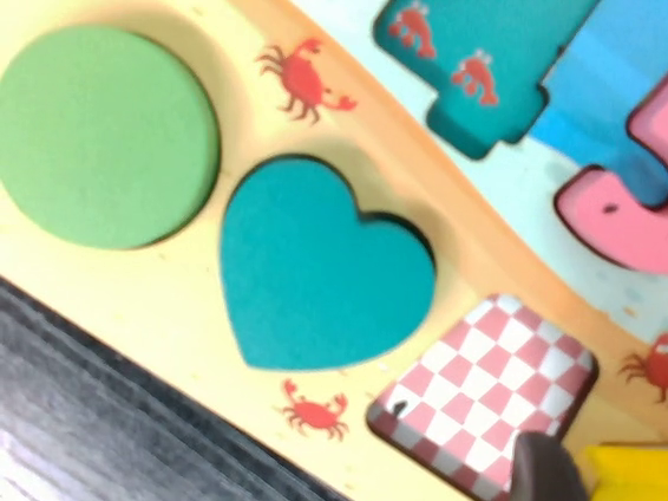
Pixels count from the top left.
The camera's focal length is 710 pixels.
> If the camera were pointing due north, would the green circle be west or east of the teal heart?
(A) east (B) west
B
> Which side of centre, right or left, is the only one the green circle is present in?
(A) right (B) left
B
